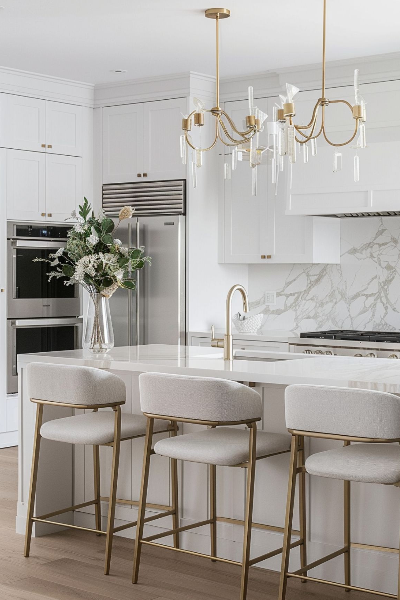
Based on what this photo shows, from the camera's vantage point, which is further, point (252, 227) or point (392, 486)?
point (252, 227)

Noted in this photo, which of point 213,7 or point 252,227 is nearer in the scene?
point 213,7

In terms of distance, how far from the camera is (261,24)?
4689 mm

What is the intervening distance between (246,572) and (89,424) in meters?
0.97

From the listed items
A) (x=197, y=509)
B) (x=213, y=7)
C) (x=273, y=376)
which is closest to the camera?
(x=273, y=376)

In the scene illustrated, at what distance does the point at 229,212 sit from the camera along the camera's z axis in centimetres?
615

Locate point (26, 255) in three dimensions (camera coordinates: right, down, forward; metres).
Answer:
(-1.32, -0.33, 6.02)

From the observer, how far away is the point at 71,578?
3.36 meters

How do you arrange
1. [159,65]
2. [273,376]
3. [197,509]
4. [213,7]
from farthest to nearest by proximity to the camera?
[159,65], [213,7], [197,509], [273,376]

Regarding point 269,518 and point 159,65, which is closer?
point 269,518

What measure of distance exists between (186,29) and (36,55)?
123cm

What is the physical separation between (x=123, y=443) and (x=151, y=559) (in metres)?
0.59

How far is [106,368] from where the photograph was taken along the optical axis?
371 cm

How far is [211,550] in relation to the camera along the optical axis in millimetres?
3542

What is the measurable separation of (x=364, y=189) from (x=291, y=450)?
2.81 m

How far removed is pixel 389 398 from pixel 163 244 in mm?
3542

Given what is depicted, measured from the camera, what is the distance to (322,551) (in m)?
3.30

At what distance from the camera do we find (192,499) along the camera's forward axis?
12.1 ft

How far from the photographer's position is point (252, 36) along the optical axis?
4.92 metres

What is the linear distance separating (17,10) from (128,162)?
1.88 m

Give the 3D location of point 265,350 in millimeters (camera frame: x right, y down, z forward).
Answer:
(466, 361, 5652)

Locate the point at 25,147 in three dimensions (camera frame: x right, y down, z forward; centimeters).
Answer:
(-132, -115, 599)

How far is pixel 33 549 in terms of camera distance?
377 centimetres
